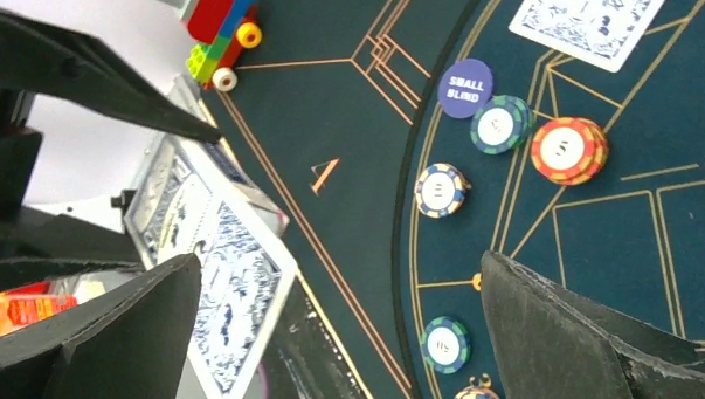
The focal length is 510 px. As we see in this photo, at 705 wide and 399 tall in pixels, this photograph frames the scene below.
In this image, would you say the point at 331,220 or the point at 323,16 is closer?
the point at 331,220

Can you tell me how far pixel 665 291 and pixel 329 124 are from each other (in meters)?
0.325

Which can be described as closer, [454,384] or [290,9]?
[454,384]

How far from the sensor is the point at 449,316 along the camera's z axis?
1.290 ft

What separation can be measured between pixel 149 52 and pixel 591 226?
60.0 cm

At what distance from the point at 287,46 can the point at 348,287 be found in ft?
0.930

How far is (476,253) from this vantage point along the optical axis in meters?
0.383

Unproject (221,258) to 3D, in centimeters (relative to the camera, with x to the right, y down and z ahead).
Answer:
(-4.9, 2.2, 18.7)

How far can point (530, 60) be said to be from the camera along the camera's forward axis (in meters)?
0.370

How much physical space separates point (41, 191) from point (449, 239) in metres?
0.649

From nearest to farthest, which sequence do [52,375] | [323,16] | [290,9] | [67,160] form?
[52,375]
[323,16]
[290,9]
[67,160]

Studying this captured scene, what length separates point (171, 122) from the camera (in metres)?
0.224

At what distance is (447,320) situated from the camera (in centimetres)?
38.4

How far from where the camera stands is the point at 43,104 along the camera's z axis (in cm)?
66.4

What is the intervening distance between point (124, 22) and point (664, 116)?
0.611 meters

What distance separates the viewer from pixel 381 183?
45.7 cm

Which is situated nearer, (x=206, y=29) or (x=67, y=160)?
(x=206, y=29)

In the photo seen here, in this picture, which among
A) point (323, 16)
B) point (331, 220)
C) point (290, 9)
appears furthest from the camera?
point (290, 9)

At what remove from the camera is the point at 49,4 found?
58.1 centimetres

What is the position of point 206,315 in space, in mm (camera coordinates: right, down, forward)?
(-55, 43, 188)

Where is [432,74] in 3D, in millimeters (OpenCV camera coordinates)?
(66, -105, 428)

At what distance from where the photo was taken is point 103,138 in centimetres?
74.5

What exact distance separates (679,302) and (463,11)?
0.861 feet
